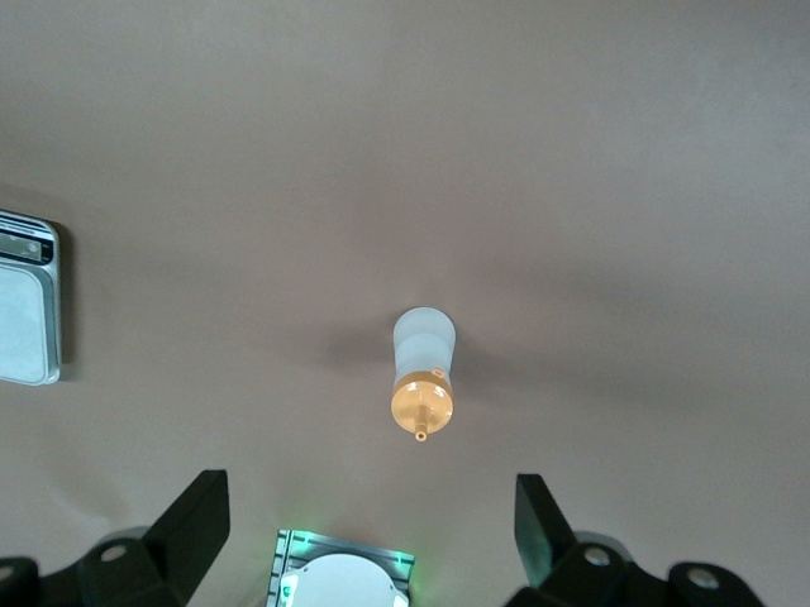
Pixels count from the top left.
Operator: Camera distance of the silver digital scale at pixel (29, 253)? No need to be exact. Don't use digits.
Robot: fifty-three centimetres
